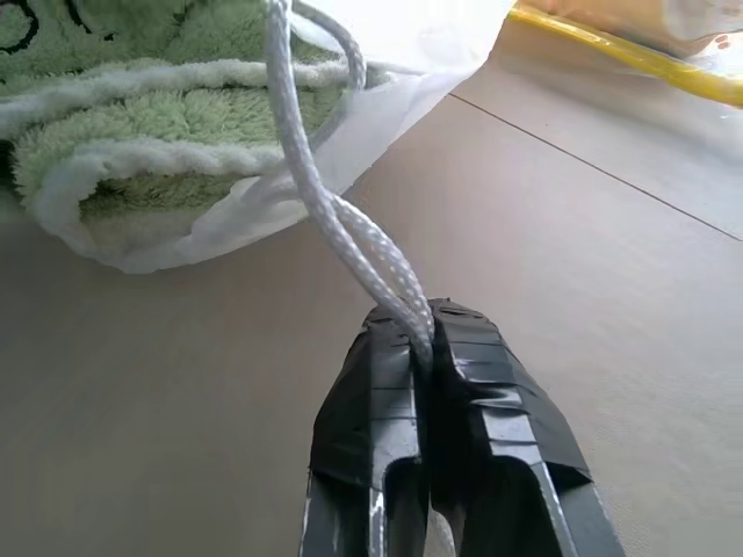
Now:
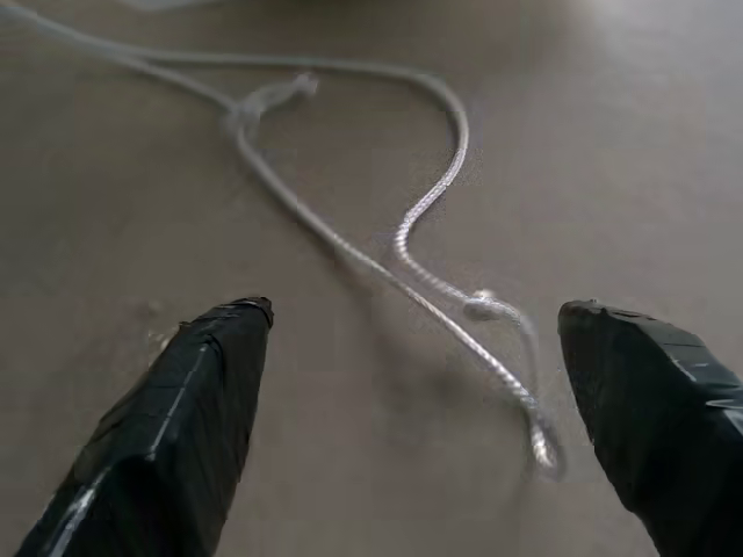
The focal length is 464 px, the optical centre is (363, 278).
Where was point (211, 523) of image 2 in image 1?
on the gripper
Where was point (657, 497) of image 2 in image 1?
on the gripper
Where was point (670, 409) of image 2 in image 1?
on the gripper
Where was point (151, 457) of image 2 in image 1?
on the gripper
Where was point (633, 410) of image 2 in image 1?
on the gripper
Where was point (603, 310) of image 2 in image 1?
on the gripper
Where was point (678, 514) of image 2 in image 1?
on the gripper
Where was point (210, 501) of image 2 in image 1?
on the gripper
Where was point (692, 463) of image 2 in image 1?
on the gripper
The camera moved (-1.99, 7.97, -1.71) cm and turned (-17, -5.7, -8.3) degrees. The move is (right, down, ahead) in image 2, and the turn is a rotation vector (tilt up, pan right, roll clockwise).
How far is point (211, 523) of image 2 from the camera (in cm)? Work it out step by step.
Match in image 1: it moves with the camera, so can't triangulate
Estimated depth ≈ 6.9 cm
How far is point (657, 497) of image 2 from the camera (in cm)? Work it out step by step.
Match in image 1: it moves with the camera, so can't triangulate
Estimated depth ≈ 6.9 cm
